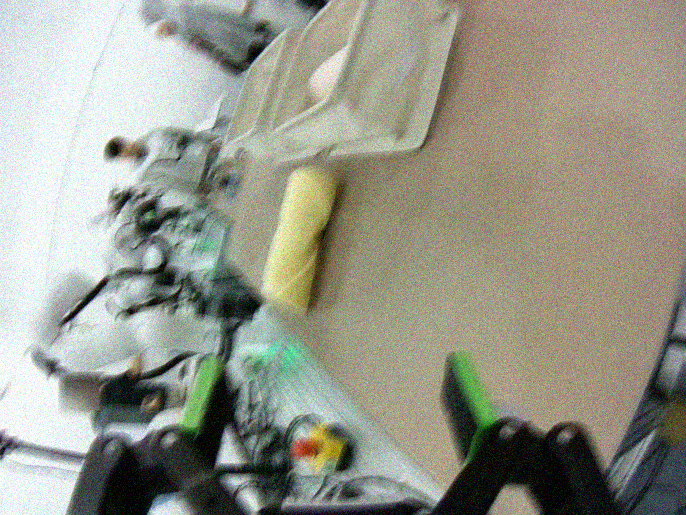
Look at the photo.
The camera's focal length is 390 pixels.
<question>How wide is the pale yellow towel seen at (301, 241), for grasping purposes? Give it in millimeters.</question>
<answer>72</answer>
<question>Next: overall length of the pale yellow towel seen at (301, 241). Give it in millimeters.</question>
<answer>212</answer>
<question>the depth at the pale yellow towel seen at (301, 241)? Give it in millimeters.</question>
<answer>585</answer>
